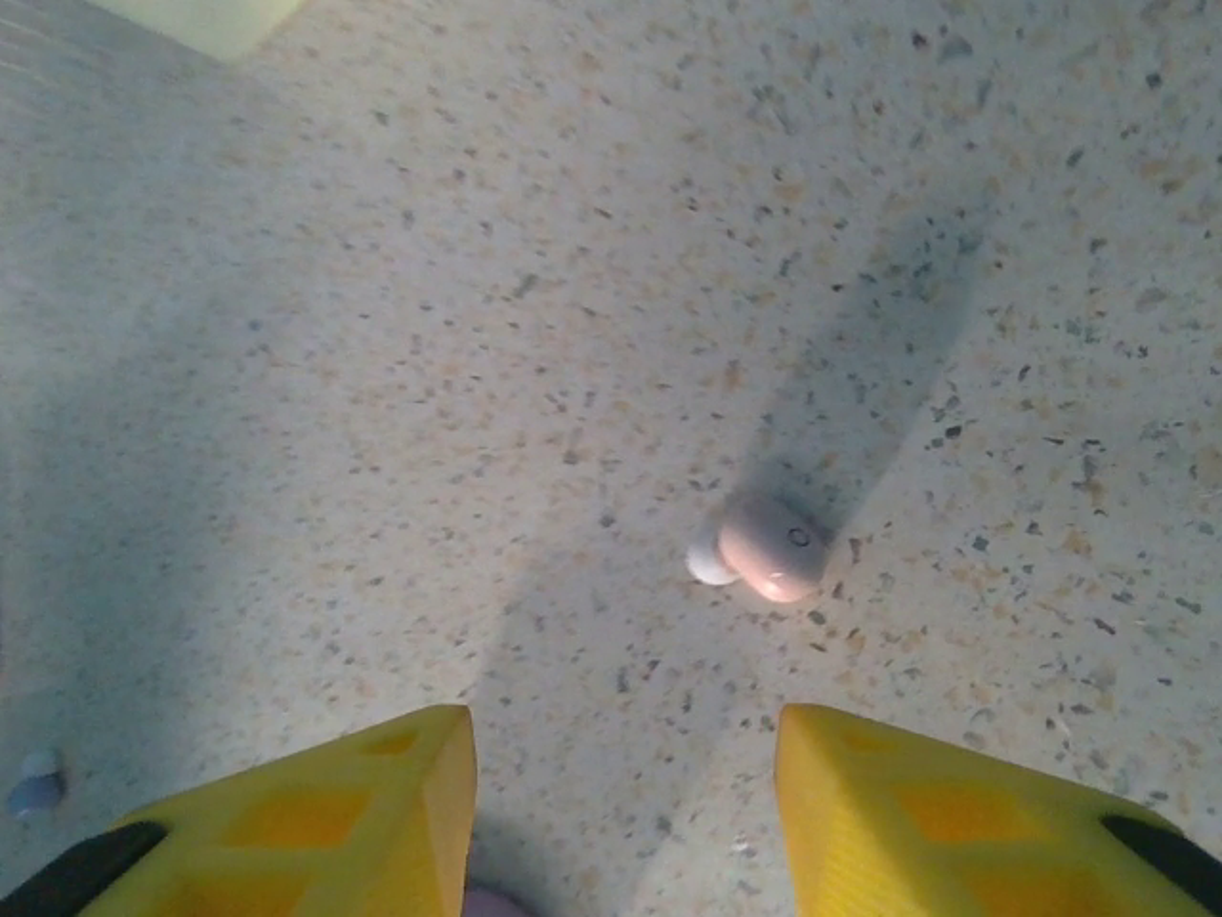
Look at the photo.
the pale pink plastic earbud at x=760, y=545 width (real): 17 mm
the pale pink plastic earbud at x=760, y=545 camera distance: 138 mm
